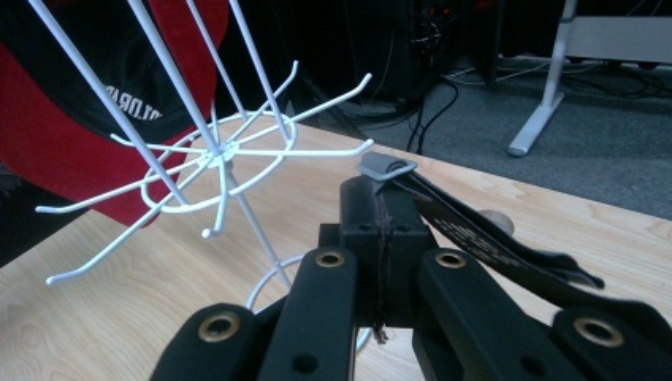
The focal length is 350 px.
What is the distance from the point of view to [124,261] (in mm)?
457

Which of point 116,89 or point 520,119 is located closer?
point 116,89

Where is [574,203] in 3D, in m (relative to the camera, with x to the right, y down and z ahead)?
(0.269, 0.016, 0.385)

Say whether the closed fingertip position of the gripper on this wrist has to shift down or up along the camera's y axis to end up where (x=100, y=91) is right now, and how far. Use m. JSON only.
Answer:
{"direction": "up", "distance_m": 0.048}

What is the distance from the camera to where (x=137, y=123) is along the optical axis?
0.31m

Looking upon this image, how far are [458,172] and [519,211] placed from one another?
3.75 inches

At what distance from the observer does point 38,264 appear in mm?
485

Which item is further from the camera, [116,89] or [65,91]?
[116,89]

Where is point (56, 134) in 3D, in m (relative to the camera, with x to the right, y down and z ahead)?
(-0.243, -0.049, 0.298)

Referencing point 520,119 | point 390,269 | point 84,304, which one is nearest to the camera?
point 390,269

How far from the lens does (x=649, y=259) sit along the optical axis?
1.056 ft

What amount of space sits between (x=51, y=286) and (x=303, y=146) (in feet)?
1.32

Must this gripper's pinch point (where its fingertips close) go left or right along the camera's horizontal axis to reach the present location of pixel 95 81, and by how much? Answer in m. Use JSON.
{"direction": "left", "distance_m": 0.108}

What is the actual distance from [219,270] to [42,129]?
0.22m

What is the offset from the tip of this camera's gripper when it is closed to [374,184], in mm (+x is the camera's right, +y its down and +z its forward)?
(5, -8, 6)

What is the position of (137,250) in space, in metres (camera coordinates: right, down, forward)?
(-0.272, 0.082, 0.470)

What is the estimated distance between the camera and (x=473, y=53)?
1.79 meters

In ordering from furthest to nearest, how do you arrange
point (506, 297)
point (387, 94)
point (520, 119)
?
point (387, 94)
point (520, 119)
point (506, 297)

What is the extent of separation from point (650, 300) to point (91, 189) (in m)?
0.51

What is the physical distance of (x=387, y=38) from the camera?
5.076 ft

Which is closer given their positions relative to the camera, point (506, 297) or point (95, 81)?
point (506, 297)

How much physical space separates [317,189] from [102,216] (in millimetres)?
351

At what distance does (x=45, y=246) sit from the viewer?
1.686 feet

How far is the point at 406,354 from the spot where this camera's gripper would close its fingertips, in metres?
0.24

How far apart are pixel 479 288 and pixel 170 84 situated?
1.118 ft

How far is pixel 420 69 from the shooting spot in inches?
66.64

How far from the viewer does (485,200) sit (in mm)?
416
